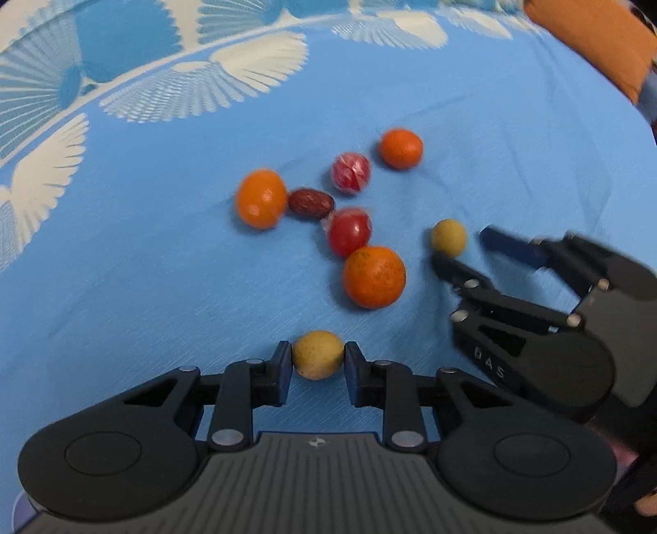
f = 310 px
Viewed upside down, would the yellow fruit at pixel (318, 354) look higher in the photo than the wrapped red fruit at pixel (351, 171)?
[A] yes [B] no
A
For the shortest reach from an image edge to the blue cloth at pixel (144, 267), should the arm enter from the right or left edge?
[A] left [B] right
A
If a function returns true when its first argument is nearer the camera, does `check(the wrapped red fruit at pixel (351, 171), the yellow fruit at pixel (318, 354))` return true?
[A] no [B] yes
A
